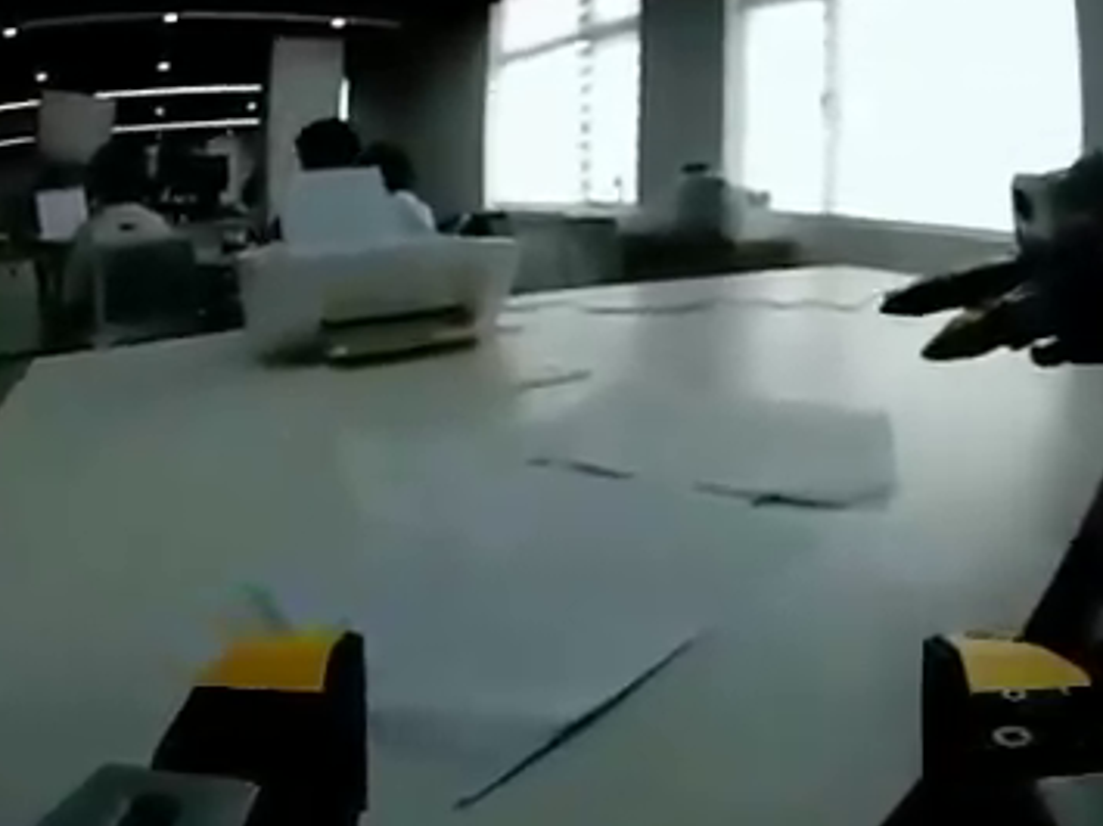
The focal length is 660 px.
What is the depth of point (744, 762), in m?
0.22
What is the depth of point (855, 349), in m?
0.94
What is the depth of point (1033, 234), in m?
0.40
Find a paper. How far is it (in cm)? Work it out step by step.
Position in the image: (722, 445)
Endpoints: (529, 426), (894, 463)
Apparent span = sqrt((894 - 529)^2 + (463 - 426)^2) = 367 px
Actual span: about 32.8 cm
Distance = focal length * actual span / apparent span = 660 * 32.8 / 367 = 59.0 cm
